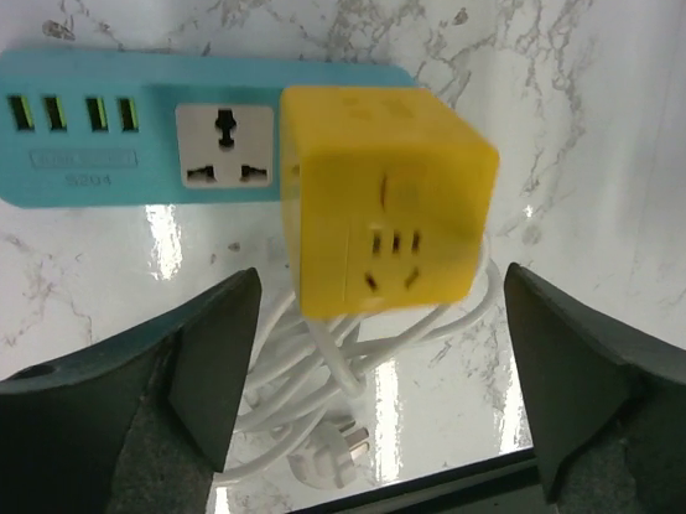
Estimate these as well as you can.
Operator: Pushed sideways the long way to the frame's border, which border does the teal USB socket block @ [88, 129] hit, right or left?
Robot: right
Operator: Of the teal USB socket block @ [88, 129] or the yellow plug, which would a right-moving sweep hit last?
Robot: the yellow plug
